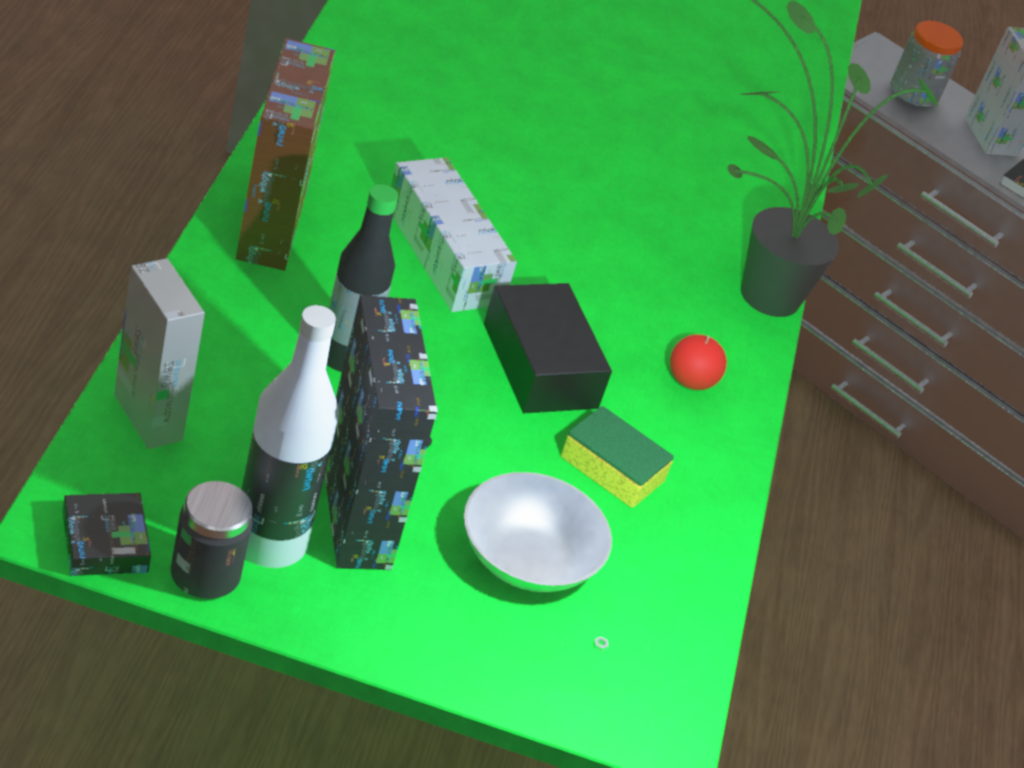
How far is the spot at pixel column 365, row 545 from where the picture was taken? Answer: 1.9 m
For this image, determine the depth of the sponge at column 617, row 456. Answer: 2.1 m
In three-dimensional space, how far apart are the sponge at column 617, row 456 and the box at column 284, row 153? Answer: 0.5 m
What's the depth to the box at column 284, row 153? Answer: 2.2 m
Checking: how far is the spot at pixel column 22, row 466 from my camera right now? Answer: 2.9 m
Say which is more distant from the camera: the spot at pixel column 280, row 279 or the spot at pixel column 975, row 305. Answer: the spot at pixel column 975, row 305
Camera-to-spot at pixel column 87, row 555 range? Answer: 1.9 m
Please estimate how far the spot at pixel column 365, row 545 lies from the spot at pixel column 516, row 291. Answer: 0.4 m
